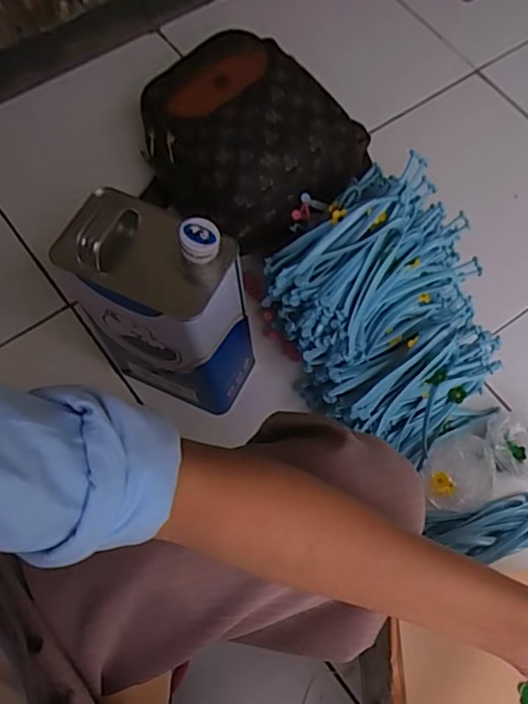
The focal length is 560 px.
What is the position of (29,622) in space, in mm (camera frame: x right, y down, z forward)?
(-167, 197, 391)

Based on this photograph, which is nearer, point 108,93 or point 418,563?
point 418,563

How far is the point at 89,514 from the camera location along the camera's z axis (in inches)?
9.83

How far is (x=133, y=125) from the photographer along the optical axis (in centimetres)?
99.1

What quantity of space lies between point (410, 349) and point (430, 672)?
0.384 meters

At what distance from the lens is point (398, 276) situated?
69.4cm

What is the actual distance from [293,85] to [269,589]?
2.119 feet

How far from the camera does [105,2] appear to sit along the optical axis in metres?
0.977

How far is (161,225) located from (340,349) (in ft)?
0.796

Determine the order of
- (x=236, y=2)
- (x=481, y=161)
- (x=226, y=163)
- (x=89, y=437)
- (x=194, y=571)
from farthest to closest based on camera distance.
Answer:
(x=236, y=2), (x=481, y=161), (x=226, y=163), (x=194, y=571), (x=89, y=437)

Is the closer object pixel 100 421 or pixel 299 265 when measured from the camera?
pixel 100 421

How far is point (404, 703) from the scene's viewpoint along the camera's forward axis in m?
0.376

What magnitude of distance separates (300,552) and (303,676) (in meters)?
0.425

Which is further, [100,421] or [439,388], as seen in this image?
[439,388]

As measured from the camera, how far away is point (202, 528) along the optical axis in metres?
0.288

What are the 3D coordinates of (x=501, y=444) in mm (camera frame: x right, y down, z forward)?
(293, 117, 658)

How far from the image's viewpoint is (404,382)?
671 mm

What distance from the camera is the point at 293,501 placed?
285 mm

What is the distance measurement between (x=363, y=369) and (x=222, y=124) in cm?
35.5

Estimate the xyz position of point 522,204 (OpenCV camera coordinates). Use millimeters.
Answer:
(399, -215, 880)

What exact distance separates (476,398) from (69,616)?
56.2 cm

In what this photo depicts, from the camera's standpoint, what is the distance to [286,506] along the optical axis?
28.4 cm

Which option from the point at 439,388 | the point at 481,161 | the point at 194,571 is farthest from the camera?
the point at 481,161
